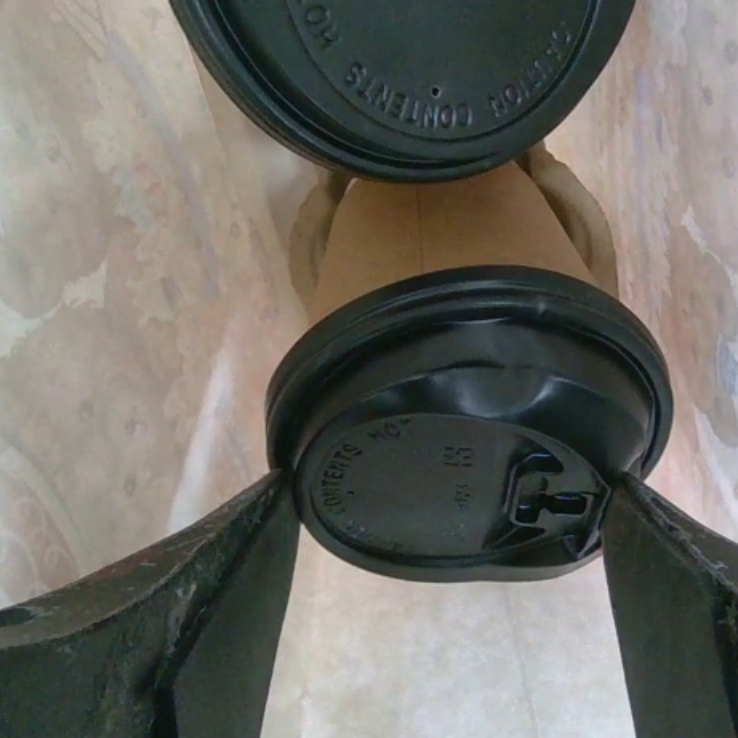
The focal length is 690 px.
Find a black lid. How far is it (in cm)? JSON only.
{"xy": [471, 393], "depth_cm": 12.4}
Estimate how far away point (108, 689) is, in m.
0.07
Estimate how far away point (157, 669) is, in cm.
7.7
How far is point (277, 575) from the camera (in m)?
0.13
